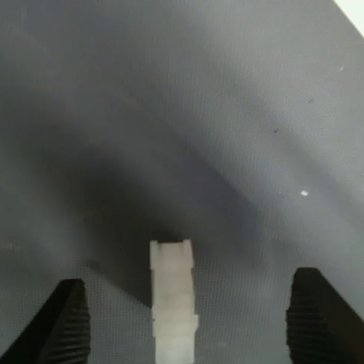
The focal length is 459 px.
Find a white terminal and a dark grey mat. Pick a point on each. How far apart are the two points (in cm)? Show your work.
White terminal: at (175, 300), depth ≈ 11.2 cm
Dark grey mat: at (157, 114), depth ≈ 11.4 cm
Difference in the image plane ≈ 4.6 cm
Depth difference = 11.4 - 11.2 = 0.2 cm
Distance = √(difference in the image plane² + depth difference²) = √(4.6² + 0.2²) = 4.6 cm
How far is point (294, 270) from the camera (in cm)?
13.0
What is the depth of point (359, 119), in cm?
11.4
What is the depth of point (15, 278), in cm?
13.1
